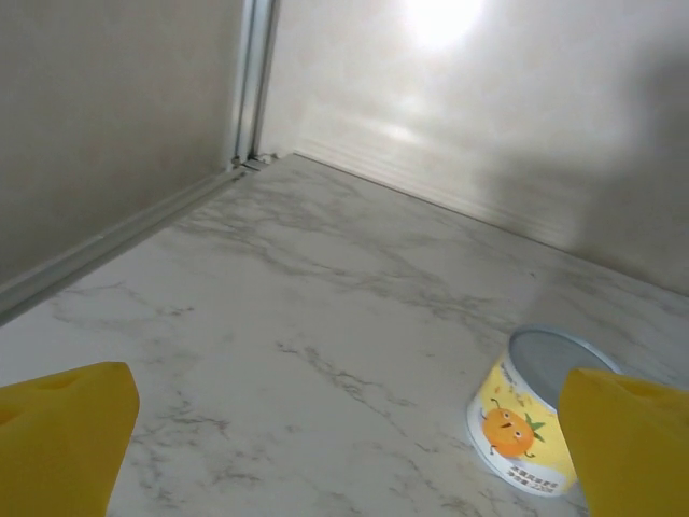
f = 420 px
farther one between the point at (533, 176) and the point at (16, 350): The point at (533, 176).
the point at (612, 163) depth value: 46.8 centimeters.
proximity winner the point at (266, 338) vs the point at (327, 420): The point at (327, 420).
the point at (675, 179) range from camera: 45.6 centimeters.
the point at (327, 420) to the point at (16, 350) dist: 17.7 centimeters.
